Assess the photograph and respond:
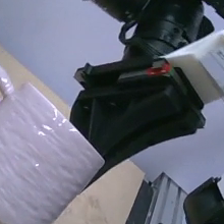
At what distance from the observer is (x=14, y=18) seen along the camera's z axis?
82.9cm

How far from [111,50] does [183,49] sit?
1.666 ft

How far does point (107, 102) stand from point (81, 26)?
1.610 ft

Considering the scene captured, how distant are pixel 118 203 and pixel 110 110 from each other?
333 mm

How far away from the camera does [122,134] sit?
0.325 meters

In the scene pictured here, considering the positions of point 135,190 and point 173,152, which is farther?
point 173,152

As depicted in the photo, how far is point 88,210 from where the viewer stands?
56.1cm

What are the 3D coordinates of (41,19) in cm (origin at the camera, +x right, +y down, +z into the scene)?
(-14.1, -18.1, 81.7)

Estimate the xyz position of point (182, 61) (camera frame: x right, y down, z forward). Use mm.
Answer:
(51, -36, 295)

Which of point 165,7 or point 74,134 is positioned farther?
point 165,7

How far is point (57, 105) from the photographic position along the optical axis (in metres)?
0.777

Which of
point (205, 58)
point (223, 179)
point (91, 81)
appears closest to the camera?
point (205, 58)

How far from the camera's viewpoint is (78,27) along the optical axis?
31.58 inches

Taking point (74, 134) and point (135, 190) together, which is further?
point (135, 190)

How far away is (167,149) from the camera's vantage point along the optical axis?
82.4 centimetres

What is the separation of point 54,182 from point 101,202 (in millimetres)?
333

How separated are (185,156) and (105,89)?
1.699 feet

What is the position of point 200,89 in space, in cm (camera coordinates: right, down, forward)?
(6.6, -1.6, 30.5)

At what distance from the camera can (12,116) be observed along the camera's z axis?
282mm

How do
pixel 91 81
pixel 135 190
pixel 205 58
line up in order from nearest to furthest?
1. pixel 205 58
2. pixel 91 81
3. pixel 135 190

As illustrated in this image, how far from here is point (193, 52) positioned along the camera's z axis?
11.28 inches

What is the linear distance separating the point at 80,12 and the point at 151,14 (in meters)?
0.456

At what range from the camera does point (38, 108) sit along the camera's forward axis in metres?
0.282
